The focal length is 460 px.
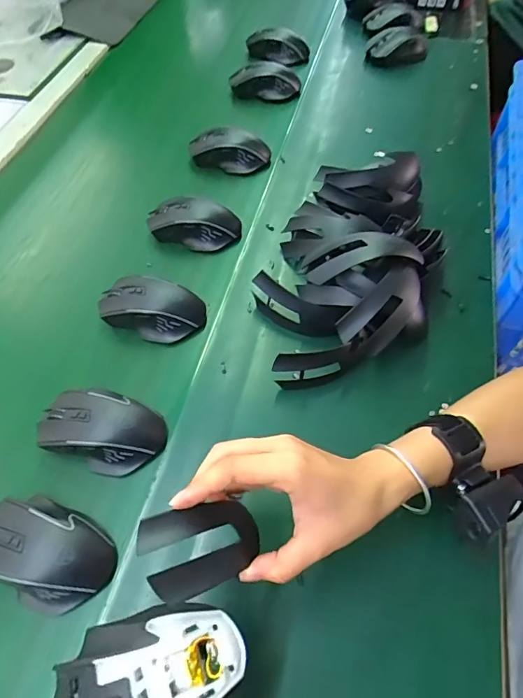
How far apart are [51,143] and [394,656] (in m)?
1.144

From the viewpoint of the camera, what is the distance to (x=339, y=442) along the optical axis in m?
0.457

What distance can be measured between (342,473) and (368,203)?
0.357 metres

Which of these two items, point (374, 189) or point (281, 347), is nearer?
point (281, 347)

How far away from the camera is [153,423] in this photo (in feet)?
1.440

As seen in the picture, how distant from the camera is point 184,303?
49.7 centimetres

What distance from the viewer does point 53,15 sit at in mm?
860

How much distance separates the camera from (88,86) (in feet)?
3.316

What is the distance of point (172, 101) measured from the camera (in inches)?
40.90

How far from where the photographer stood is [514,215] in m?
0.552

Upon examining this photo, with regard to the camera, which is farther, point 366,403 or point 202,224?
point 202,224

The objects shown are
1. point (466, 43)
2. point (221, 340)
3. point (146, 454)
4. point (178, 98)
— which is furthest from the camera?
point (178, 98)

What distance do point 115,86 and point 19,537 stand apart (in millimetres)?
994

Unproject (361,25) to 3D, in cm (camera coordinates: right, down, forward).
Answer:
(19.0, -61.3, 86.4)

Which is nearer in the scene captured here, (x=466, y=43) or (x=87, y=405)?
(x=87, y=405)

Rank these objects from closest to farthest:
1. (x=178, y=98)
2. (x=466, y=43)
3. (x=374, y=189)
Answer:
(x=374, y=189)
(x=466, y=43)
(x=178, y=98)

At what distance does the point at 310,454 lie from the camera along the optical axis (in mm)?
302

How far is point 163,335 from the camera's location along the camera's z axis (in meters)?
0.500

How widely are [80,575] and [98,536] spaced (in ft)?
0.106

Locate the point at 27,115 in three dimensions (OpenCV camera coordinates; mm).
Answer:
(-387, -386, 753)

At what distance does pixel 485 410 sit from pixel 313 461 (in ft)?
0.576

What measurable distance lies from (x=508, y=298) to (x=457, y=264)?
0.228ft

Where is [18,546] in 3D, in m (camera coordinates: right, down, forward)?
(-0.189, 0.154, 0.355)
